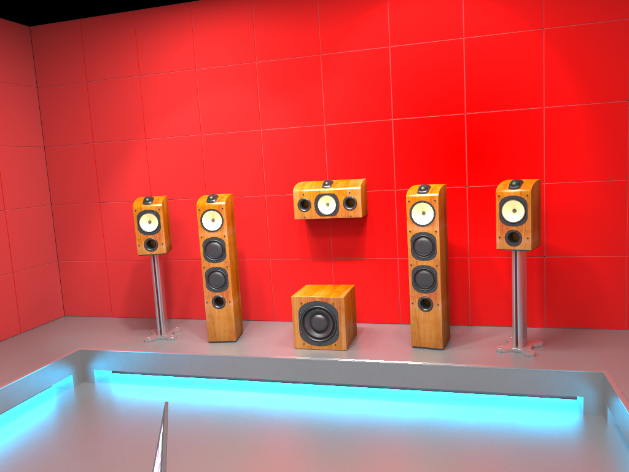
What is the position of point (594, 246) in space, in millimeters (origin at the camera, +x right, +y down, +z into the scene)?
(1866, 67, 3625)

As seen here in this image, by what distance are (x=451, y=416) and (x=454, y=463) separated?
496mm

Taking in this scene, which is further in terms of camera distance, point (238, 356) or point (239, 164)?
point (239, 164)

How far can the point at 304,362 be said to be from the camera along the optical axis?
11.3 ft

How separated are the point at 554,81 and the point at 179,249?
3042 millimetres

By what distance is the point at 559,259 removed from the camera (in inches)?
146

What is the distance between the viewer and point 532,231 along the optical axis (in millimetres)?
3189

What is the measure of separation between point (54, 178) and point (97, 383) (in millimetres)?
1877

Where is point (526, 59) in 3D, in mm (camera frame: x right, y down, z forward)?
(1394, -1160, 3579)

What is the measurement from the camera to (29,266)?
4.51 meters

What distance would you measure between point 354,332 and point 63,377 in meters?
2.03

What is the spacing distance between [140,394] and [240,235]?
138 cm

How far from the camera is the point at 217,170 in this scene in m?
4.29

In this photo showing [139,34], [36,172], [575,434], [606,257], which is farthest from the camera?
[36,172]

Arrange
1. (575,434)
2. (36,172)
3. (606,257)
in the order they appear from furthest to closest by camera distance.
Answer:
(36,172) > (606,257) > (575,434)

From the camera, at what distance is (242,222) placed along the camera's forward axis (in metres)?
4.29

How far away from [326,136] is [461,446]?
2.29 meters

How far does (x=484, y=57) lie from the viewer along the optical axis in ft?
12.0

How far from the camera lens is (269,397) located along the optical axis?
3.50m

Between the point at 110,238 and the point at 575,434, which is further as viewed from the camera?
the point at 110,238

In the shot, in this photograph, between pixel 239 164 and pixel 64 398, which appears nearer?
pixel 64 398

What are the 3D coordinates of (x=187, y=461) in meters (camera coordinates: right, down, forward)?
(-0.65, 1.15, 2.78)

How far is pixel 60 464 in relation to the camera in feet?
9.26
